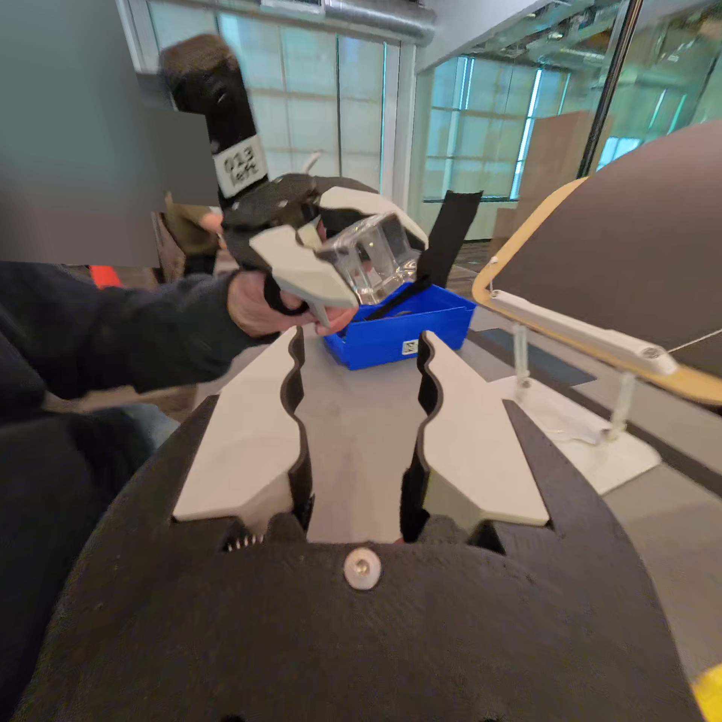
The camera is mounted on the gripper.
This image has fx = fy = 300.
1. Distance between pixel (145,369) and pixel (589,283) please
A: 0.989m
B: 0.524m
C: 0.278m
B
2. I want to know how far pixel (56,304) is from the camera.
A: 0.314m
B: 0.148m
A
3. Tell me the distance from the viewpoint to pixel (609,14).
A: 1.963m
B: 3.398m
B
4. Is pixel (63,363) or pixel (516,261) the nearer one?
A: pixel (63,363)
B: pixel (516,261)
A
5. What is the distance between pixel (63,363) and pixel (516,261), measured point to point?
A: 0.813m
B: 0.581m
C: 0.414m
B
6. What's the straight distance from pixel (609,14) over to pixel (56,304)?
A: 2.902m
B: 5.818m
B
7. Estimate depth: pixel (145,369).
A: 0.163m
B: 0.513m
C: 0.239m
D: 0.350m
D
